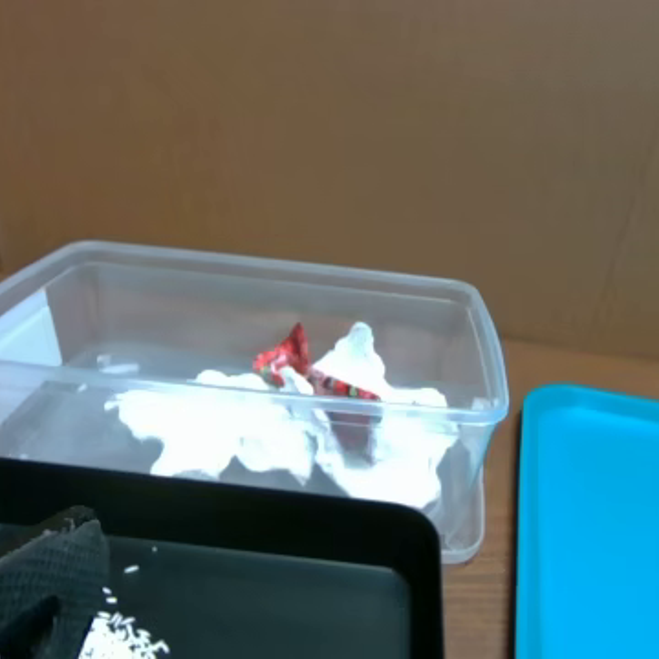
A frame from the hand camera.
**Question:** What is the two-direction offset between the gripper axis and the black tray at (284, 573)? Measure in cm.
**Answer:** Left 6.0cm; down 19.2cm.

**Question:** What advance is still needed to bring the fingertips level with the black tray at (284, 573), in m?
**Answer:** Approx. 0.165m.

